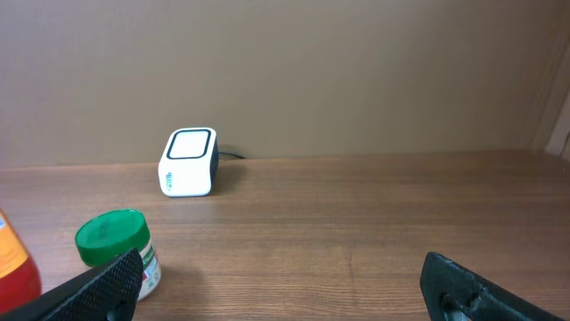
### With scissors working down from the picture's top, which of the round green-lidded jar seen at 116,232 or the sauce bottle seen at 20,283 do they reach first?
the round green-lidded jar

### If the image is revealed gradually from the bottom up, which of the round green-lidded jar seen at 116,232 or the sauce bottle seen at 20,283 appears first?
the sauce bottle

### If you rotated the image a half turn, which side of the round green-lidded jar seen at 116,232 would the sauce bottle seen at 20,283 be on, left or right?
right

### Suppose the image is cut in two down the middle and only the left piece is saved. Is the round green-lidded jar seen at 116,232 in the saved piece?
yes

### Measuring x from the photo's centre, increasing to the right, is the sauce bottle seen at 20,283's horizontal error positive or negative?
negative

